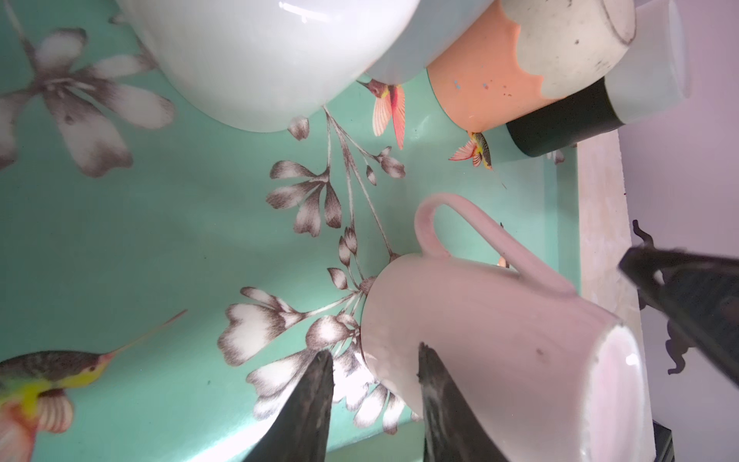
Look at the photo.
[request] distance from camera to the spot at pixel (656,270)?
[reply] 0.150 meters
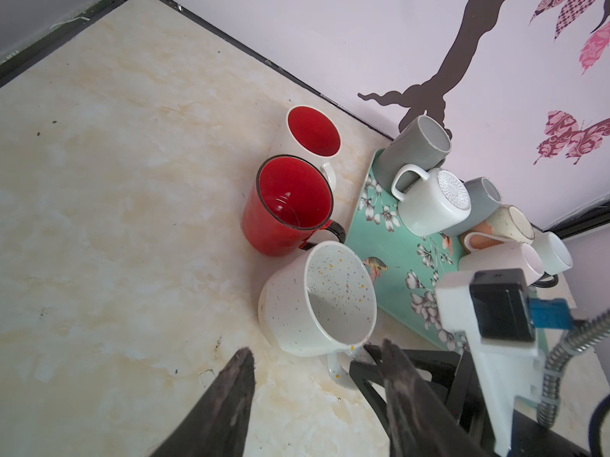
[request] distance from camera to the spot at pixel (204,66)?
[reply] 0.411 meters
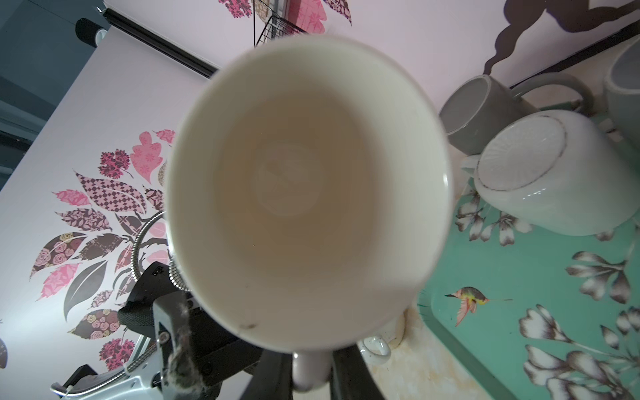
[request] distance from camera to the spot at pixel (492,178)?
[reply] 0.226 meters
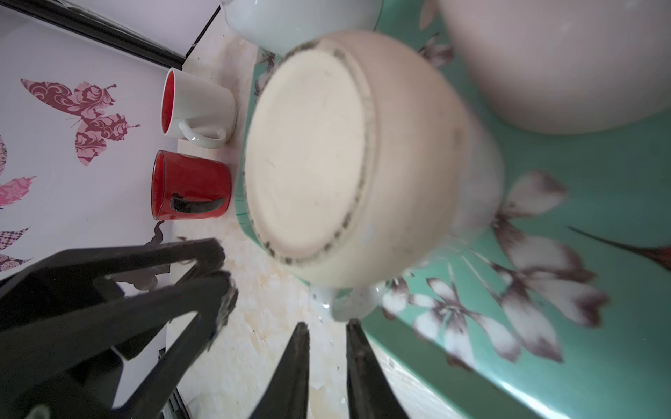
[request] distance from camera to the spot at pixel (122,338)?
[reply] 0.088 meters
